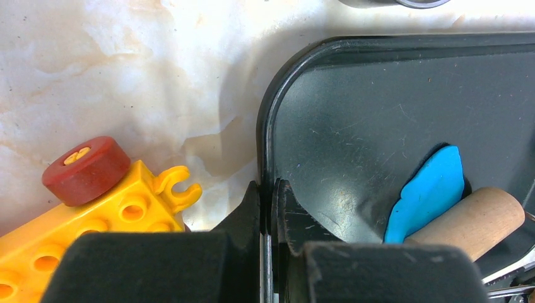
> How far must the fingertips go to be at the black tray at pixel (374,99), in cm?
~7.8 cm
